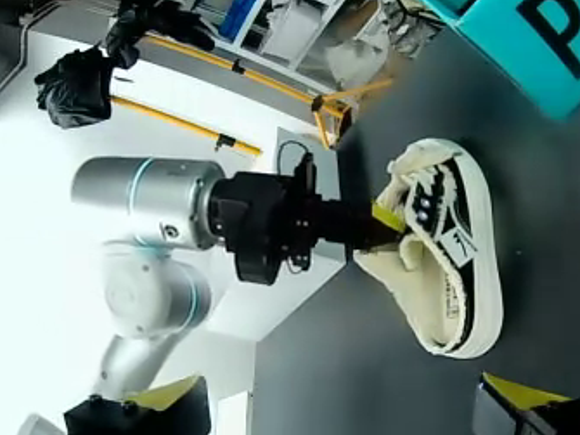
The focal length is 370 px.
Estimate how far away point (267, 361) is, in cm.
76.0
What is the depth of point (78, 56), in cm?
112.4
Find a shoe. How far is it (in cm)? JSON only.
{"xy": [440, 170], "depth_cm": 35.9}
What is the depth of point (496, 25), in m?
0.225
